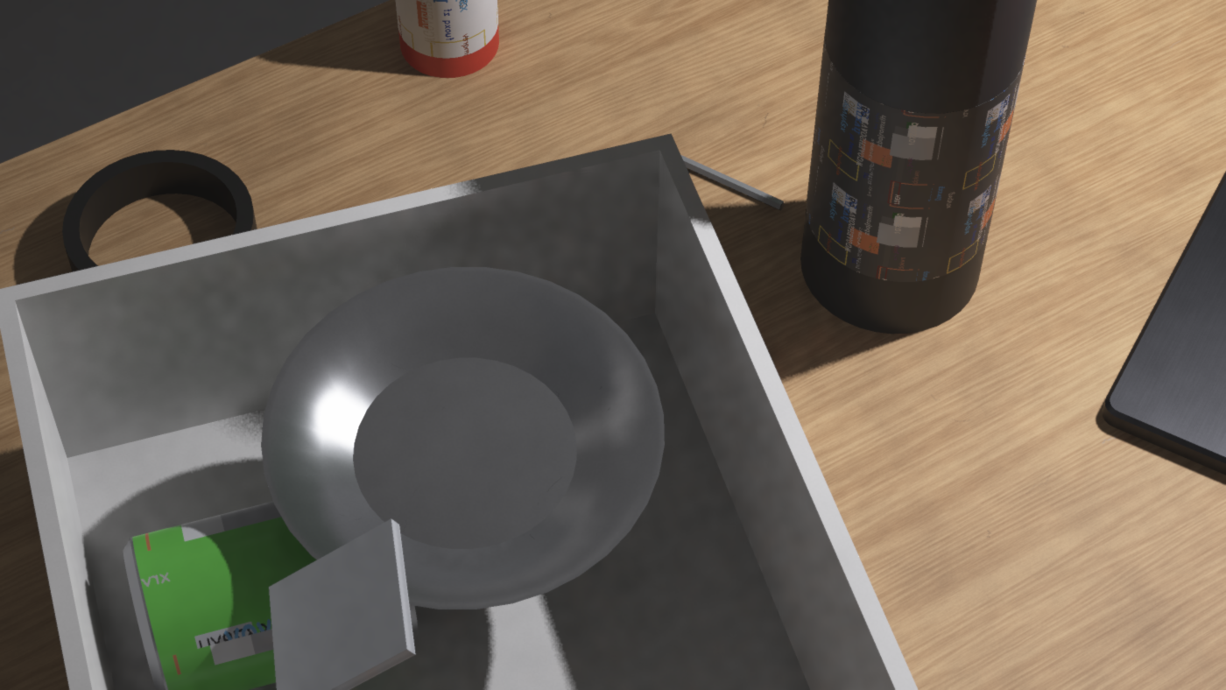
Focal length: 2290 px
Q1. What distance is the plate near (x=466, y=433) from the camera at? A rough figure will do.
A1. 963 mm

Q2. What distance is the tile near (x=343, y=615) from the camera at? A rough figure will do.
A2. 885 mm

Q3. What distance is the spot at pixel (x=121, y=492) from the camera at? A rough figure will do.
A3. 1040 mm

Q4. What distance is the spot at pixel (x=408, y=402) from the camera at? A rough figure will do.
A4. 971 mm

